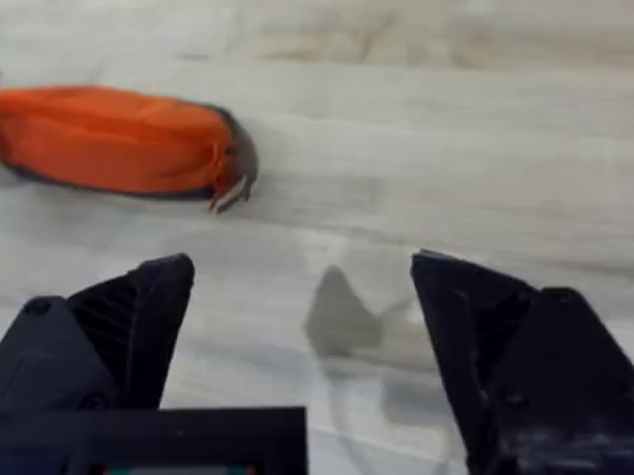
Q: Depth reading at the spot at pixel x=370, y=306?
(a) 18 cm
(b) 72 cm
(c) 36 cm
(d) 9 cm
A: (c) 36 cm
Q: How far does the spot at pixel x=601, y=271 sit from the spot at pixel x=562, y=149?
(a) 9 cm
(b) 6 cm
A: (a) 9 cm
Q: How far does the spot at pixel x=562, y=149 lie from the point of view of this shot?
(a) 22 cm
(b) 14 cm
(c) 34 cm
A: (c) 34 cm
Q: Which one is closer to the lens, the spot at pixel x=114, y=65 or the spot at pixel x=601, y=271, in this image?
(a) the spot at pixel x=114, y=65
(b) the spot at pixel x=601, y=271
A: (b) the spot at pixel x=601, y=271
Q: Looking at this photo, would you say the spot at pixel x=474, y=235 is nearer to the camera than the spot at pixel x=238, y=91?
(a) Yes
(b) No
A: (a) Yes
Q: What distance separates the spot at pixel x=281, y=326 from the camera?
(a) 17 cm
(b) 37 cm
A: (b) 37 cm
